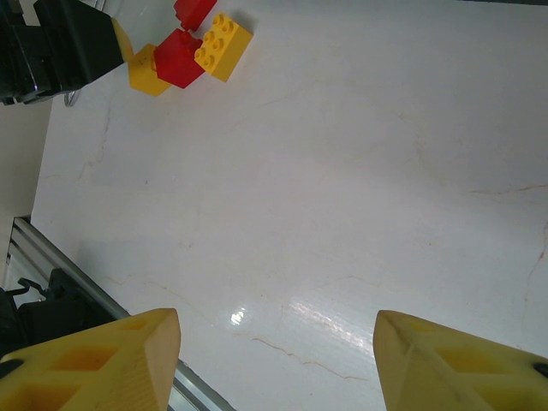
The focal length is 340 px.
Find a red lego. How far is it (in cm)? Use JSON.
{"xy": [177, 68], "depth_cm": 31.7}
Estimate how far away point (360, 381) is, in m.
0.22
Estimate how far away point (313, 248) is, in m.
0.24
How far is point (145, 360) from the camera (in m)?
0.07
